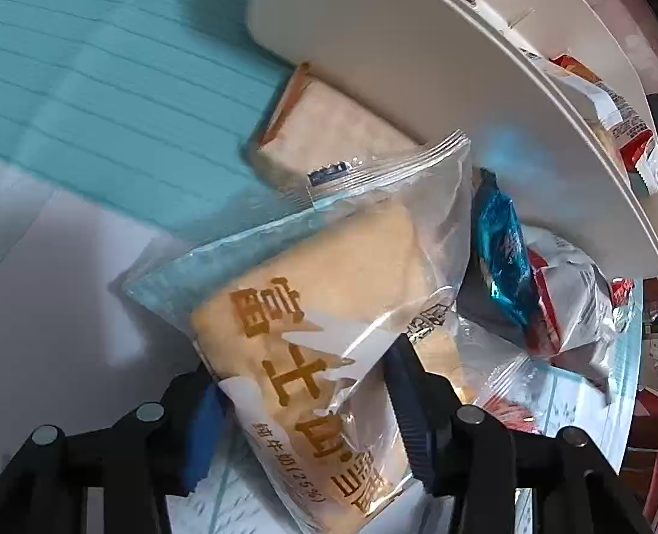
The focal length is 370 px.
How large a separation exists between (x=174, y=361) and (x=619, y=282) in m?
0.32

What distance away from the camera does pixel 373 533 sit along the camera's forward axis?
0.482 ft

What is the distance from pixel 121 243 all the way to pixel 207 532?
0.402ft

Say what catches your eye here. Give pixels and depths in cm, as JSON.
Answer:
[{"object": "flat bread pack", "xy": [332, 127], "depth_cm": 15.3}, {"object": "white bin", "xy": [428, 43], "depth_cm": 11.8}]

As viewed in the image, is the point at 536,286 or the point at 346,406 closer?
the point at 346,406

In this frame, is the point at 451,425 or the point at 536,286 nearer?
the point at 451,425

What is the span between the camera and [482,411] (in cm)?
8.0

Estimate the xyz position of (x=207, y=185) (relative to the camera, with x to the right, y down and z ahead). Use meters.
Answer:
(-0.048, -0.032, 0.140)

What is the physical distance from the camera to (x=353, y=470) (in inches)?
4.26

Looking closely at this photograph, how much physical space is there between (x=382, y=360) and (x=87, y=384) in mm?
106

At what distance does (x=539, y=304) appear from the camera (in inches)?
5.42

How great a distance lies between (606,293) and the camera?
15.8 cm

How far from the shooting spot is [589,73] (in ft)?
0.76

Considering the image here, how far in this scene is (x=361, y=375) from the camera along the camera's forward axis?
104 millimetres

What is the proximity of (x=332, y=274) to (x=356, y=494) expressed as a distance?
7.8cm

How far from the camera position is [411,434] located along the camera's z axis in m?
0.09

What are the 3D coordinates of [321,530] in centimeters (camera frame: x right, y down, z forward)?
(-0.1, 9.6, 11.0)
